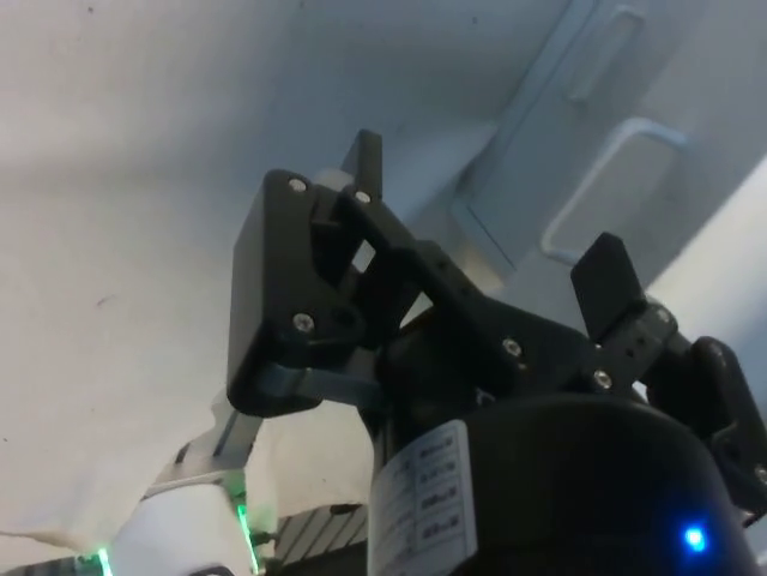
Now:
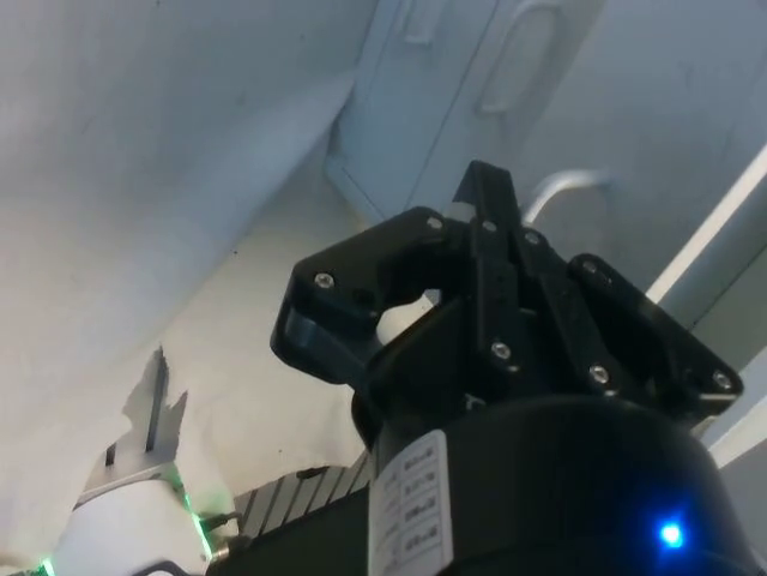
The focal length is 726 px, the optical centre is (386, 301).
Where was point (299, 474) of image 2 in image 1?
[332, 508]
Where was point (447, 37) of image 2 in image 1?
[607, 100]
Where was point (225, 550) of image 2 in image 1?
[263, 570]
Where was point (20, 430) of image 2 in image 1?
[119, 411]
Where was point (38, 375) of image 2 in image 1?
[154, 358]
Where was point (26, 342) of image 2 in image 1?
[155, 324]
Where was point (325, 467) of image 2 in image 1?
[357, 505]
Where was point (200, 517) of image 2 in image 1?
[250, 531]
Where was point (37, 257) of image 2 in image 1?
[192, 244]
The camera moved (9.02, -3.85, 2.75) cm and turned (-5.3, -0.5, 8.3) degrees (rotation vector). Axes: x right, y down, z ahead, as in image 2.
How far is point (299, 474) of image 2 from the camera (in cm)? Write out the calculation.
In image 1: (332, 508)
Lens distortion: small
Without the rotation = (332, 508) rotated by (5.3, 0.5, -8.3) degrees = (364, 442)
Shift in x = 364 - 299 = 65 px
Pixels from centre = 364 - 386 = -22 px
Depth = (focal length · move right - pixels from centre · move ahead) / shift = (726 · 9.02 - (-22) · 2.75) / 65 = (6548.52 - (-60.5)) / 65 = 6609.02 / 65 = 101.7 cm
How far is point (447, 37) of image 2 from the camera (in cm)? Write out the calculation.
In image 1: (607, 100)
Lens distortion: small
Without the rotation = (607, 100) rotated by (5.3, 0.5, -8.3) degrees = (584, -7)
Shift in x = 584 - 447 = 137 px
Pixels from centre = 584 - 386 = 198 px
Depth = (focal length · move right - pixels from centre · move ahead) / shift = (726 · 9.02 - 198 · 2.75) / 137 = (6548.52 - 544.5) / 137 = 6004.02 / 137 = 43.8 cm
